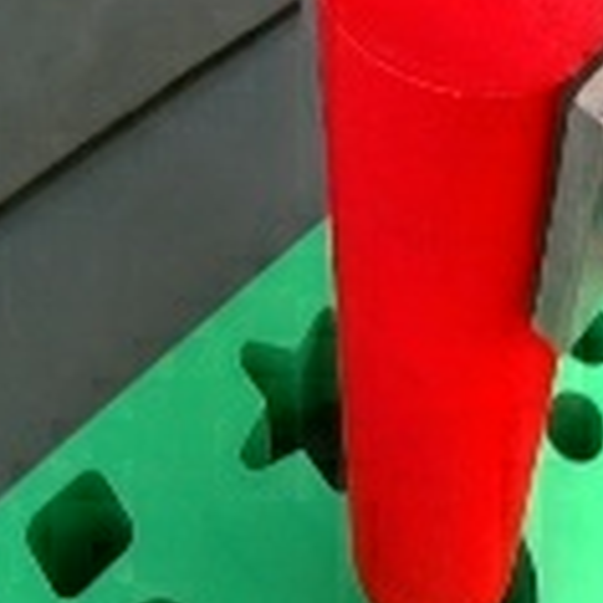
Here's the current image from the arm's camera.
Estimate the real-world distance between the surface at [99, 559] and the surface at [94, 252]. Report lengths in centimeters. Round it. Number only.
12
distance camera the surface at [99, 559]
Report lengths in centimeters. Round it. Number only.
29
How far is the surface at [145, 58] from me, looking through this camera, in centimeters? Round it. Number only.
41
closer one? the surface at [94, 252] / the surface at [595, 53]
surface at [595, 53]
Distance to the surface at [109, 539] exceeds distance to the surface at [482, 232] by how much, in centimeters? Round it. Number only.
17
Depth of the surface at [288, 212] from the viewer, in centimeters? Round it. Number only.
38
